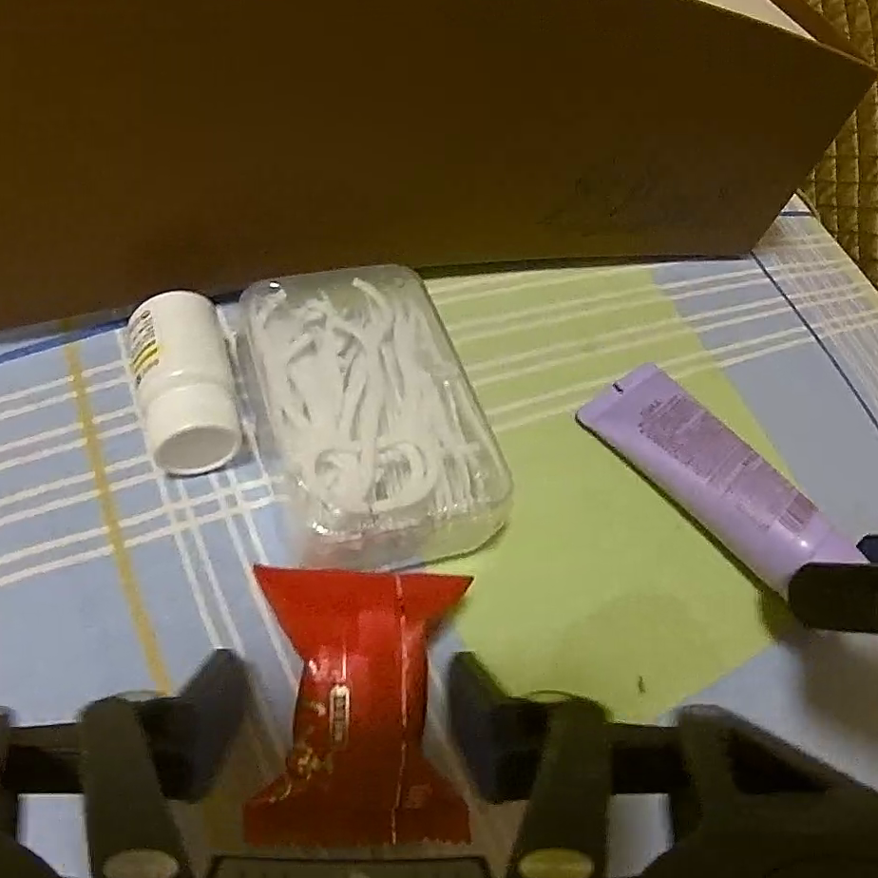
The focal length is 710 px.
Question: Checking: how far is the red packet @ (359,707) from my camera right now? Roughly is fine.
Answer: Approximately 139 millimetres

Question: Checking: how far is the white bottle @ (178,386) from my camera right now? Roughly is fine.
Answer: Approximately 181 millimetres

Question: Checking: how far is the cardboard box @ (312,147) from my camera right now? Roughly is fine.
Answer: Approximately 176 millimetres

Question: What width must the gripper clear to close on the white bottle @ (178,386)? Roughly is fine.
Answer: Approximately 28 millimetres

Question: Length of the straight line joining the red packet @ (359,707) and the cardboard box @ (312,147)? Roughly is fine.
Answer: Approximately 142 millimetres

